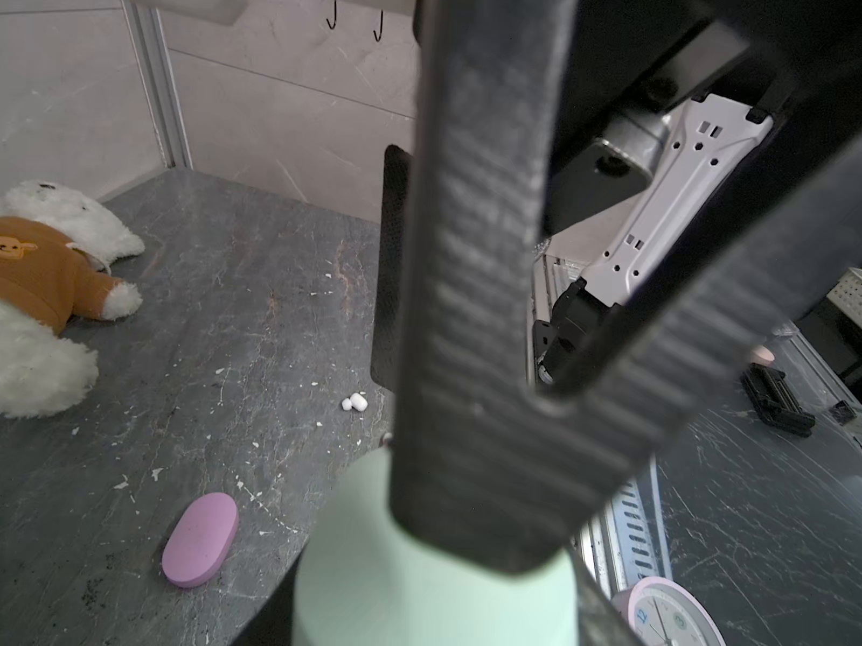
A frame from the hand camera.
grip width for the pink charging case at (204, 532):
0.04 metres.
